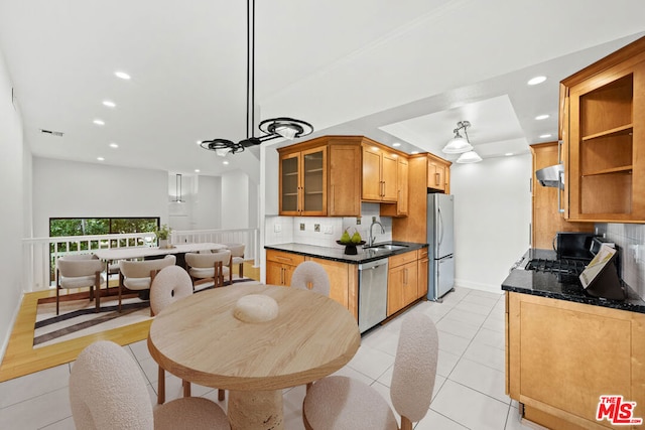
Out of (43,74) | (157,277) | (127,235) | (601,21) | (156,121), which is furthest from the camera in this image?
(127,235)

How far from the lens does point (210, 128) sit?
4156 millimetres

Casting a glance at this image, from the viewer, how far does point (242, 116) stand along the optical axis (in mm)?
3607

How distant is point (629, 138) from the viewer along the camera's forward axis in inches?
62.4

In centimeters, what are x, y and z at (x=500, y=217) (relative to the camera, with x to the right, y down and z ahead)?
(284, 3, 433)

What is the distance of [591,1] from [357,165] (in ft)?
6.95

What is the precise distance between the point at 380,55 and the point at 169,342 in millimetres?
2317

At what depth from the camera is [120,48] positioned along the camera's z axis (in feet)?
7.08

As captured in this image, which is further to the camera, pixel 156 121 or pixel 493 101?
pixel 156 121

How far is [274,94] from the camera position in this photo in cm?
295

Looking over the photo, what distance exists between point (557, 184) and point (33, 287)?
6.82 meters

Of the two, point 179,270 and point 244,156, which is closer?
point 179,270

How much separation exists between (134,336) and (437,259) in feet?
12.8

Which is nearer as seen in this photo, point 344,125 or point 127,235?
point 344,125

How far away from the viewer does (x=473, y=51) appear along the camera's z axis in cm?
173

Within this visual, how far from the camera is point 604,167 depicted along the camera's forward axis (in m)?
1.62

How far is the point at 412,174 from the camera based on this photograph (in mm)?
4117

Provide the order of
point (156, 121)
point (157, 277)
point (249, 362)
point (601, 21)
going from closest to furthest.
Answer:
point (249, 362) < point (601, 21) < point (157, 277) < point (156, 121)

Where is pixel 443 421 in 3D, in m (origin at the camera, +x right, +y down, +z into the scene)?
(0.78, 1.33, 1.75)

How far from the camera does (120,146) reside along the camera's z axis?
518cm

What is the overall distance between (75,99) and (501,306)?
595 cm

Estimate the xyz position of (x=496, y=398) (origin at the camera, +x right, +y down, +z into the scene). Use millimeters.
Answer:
(1260, 1329, 1965)

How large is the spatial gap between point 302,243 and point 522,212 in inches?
133
